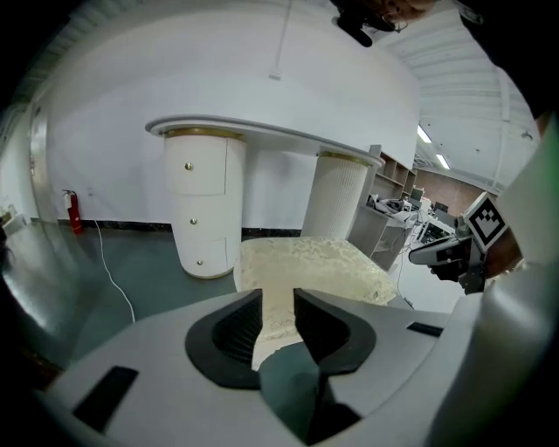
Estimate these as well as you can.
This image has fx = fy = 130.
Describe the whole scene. A white table with gold trim, a rounded set of drawers and a ribbed support stands against a pale wall, with a cream patterned seat in front of it. A red fire extinguisher is on the left, and shelves and a cluttered work surface are on the right. The gripper's dark fingers fill the lower middle of the view.
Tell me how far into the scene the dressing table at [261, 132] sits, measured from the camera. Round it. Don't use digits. sixteen inches
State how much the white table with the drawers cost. Can't tell its price from a photo.
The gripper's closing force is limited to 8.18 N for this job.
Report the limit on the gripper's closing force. The closing force is limited to 8.18 N.
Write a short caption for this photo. A wrist camera looks past dark gripper fingers at a white dressing table and a cream upholstered stool.
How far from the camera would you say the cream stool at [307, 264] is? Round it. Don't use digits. ten inches
